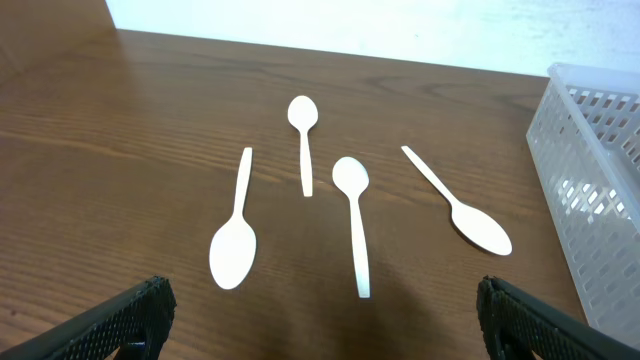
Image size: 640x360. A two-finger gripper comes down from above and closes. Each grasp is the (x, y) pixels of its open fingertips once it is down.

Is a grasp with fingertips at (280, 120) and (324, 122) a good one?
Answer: Yes

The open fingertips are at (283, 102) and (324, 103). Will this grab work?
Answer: No

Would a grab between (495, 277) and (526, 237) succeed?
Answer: No

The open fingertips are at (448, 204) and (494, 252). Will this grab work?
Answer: No

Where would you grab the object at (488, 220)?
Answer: [[469, 200], [472, 262]]

